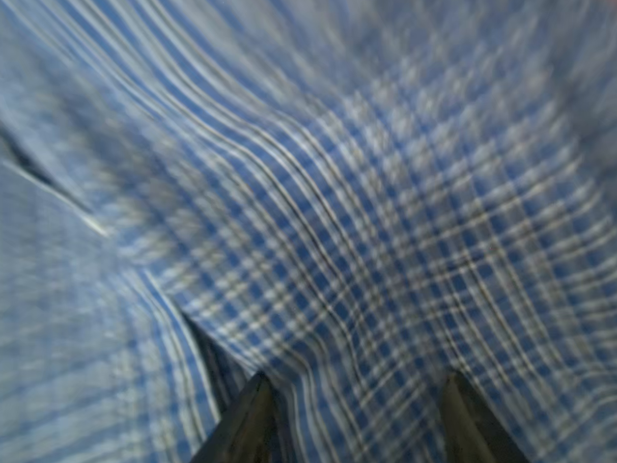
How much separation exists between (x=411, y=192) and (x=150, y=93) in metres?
0.07

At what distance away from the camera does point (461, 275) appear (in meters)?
0.10

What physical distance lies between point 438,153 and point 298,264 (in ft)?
0.16

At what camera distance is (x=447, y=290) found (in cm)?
10.3

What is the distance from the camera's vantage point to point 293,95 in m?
0.09

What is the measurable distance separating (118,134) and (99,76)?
0.01 meters

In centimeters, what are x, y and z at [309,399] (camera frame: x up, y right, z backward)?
(-4.5, 0.1, -10.6)

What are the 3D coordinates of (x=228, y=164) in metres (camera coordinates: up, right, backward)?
(0.016, -0.020, -0.091)

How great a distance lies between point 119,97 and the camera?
8.8 cm

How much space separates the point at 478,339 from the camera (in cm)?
10.3

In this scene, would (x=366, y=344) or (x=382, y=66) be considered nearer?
(x=382, y=66)

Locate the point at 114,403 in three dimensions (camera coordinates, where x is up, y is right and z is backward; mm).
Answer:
(-42, -50, -105)

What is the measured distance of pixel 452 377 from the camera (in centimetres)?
8.9

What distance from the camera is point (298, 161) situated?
9.0cm

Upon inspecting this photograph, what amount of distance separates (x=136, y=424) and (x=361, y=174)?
0.282ft

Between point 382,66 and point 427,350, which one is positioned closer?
point 382,66

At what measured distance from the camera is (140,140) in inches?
3.58

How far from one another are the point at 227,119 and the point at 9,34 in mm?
53

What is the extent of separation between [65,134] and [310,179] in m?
0.06

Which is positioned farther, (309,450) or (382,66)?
(309,450)

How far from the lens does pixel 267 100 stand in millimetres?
85
